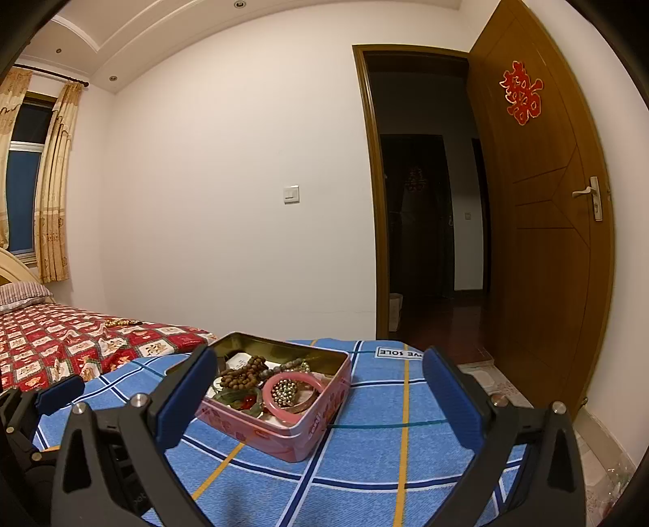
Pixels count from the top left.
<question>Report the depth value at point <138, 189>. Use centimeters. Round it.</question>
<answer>about 149 centimeters</answer>
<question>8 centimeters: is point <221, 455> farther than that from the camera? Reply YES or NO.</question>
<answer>YES</answer>
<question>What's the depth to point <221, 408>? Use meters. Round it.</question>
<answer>about 0.21 meters</answer>
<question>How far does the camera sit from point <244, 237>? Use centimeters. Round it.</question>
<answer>about 140 centimeters</answer>
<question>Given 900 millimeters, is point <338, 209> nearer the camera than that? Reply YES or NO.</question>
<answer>NO</answer>
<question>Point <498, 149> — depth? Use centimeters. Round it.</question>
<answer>about 101 centimeters</answer>
